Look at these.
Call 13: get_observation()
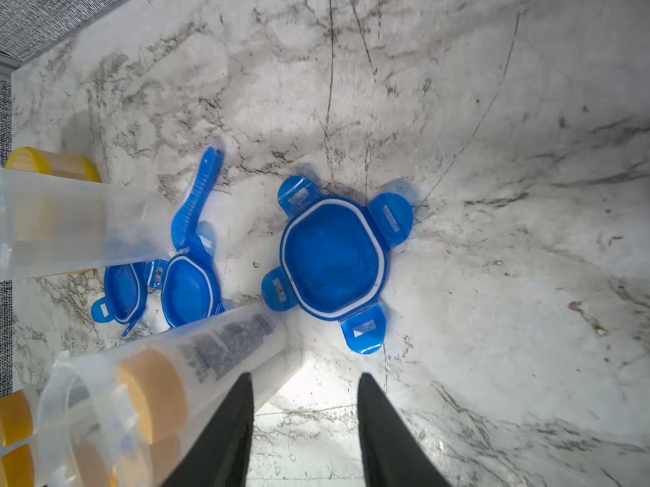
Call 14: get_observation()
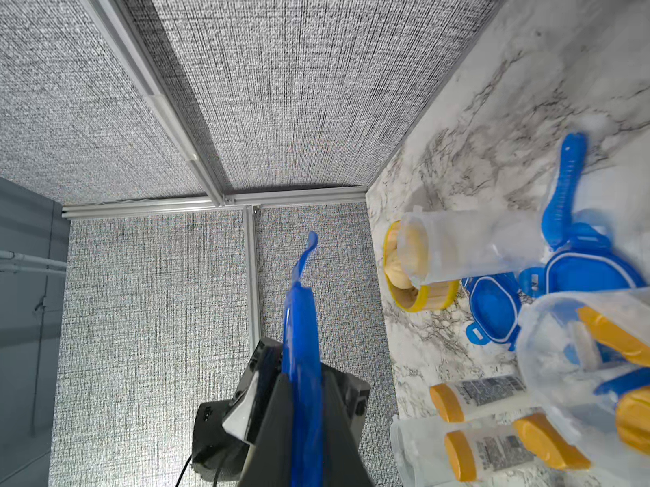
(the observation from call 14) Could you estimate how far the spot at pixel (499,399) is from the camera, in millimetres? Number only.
336
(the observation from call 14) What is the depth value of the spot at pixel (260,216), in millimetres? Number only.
903
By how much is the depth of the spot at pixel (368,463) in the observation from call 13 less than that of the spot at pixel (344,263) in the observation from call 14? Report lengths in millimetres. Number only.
830
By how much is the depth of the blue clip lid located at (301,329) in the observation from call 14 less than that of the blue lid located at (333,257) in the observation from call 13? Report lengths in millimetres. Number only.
120
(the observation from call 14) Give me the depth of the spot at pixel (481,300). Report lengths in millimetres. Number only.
425
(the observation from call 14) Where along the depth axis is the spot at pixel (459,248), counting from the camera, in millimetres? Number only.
294
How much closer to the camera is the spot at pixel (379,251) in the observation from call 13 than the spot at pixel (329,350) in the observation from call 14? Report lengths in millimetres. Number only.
668
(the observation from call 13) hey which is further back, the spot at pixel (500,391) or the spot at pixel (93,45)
spot at pixel (93,45)
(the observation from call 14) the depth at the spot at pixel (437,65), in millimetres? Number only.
443
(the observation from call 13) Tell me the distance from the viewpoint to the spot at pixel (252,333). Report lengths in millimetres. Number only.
196
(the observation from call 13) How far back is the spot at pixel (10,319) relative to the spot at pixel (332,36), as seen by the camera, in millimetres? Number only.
366
